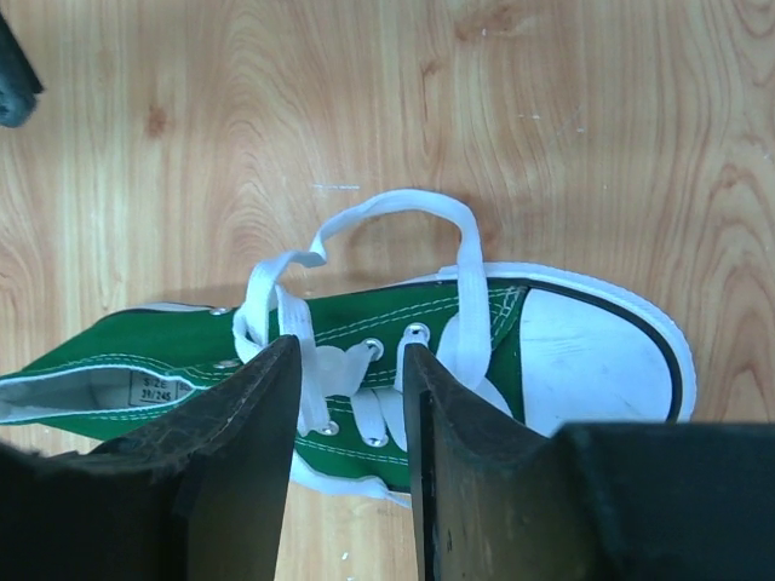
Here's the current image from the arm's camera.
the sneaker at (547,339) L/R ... right
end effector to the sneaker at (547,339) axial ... 1.6 cm
